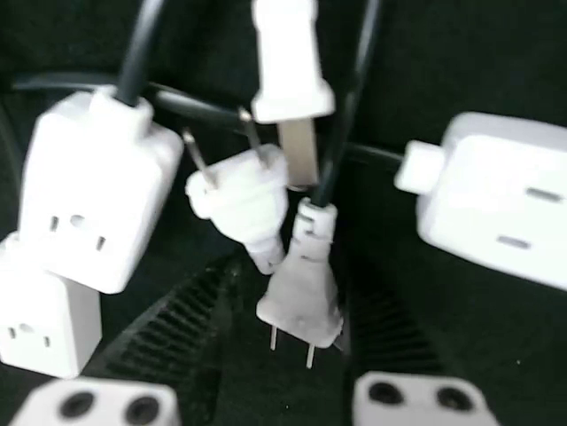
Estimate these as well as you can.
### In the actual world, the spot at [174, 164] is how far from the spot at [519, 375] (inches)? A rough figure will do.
6 inches.

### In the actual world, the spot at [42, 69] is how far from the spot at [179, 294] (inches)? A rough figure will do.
3 inches.

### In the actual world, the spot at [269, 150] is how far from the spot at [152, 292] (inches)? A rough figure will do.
3 inches.

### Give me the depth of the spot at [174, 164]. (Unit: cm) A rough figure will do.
10 centimetres.

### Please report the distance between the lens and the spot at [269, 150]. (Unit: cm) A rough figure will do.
10 centimetres.

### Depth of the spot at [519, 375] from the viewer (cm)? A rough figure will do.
15 centimetres.

